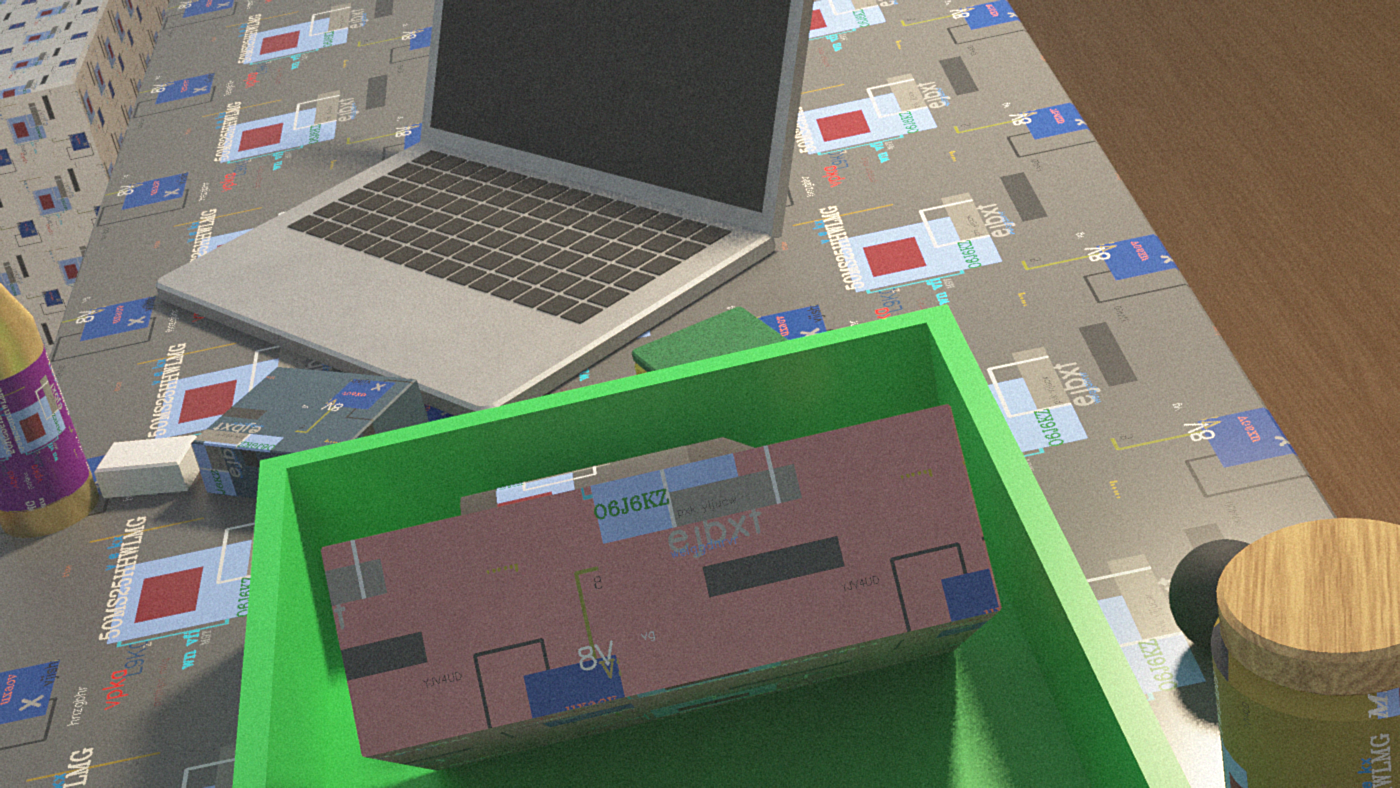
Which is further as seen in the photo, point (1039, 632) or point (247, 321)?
point (247, 321)

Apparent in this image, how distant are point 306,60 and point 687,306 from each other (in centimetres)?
55.6

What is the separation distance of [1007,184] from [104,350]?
507mm

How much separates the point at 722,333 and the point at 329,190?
37.9 centimetres

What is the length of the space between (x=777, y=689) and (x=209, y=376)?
1.559ft

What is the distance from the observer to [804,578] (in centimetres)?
72.9

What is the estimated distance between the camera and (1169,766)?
702mm

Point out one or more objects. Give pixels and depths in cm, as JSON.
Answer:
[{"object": "block", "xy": [147, 467], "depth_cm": 111.8}, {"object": "laptop", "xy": [534, 198], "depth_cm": 132.0}]

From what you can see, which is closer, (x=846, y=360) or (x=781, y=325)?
(x=846, y=360)

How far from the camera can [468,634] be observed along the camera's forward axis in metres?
0.728

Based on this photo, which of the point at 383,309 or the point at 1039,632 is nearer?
the point at 1039,632

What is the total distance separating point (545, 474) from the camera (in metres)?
0.986

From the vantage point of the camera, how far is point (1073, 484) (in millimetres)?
983

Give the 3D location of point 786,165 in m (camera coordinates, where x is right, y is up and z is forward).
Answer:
(0.046, 0.121, 1.219)

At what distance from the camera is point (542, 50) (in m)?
1.347

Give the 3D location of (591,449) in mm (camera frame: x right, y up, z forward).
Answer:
(-46, -24, 983)

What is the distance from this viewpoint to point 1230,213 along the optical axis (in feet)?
8.390

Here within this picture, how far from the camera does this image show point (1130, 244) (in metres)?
1.163
